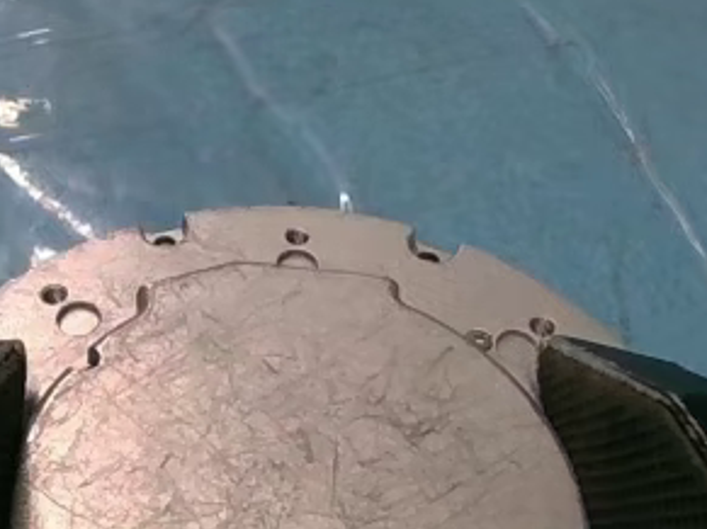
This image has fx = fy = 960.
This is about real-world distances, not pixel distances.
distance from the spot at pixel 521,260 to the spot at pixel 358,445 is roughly 8.4 cm
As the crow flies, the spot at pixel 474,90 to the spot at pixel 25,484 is 13.9 cm.
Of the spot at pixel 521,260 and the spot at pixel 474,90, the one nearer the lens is the spot at pixel 521,260.
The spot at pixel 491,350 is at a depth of 10.9 cm.
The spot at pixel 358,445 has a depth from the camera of 9.1 cm.
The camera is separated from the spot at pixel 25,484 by 8.4 cm.
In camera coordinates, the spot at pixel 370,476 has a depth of 8.9 cm.
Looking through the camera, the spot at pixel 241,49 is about 20.5 cm away.
